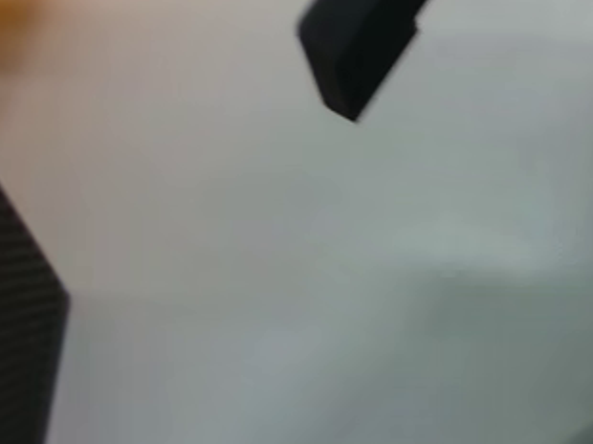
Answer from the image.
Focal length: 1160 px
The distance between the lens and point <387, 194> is 26.1 centimetres.
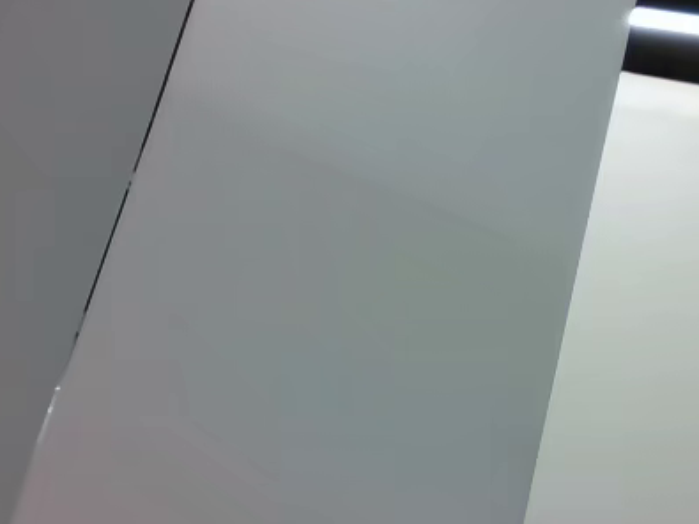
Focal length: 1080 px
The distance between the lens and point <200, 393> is 88.2 centimetres.
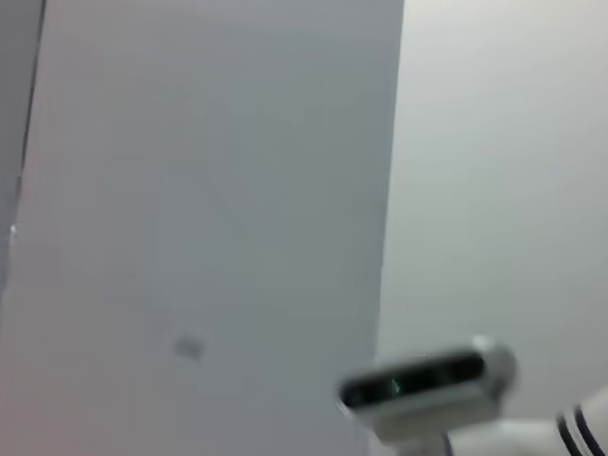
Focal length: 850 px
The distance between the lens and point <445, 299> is 271.2 centimetres.
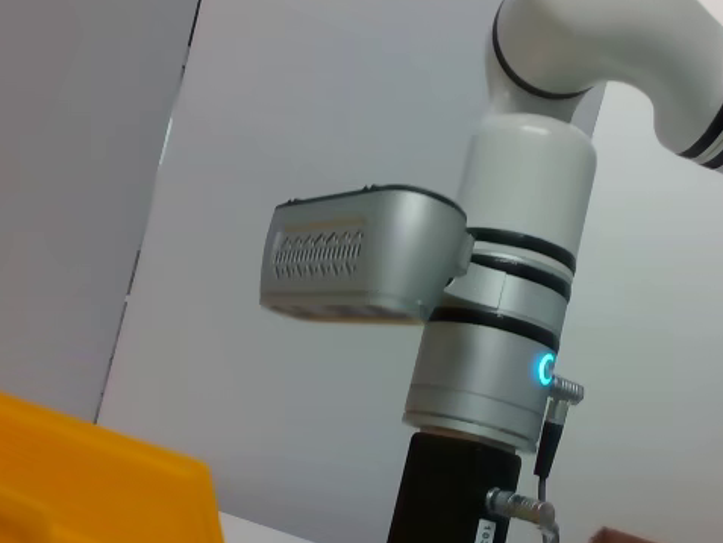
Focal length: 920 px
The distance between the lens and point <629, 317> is 263.6 centimetres.
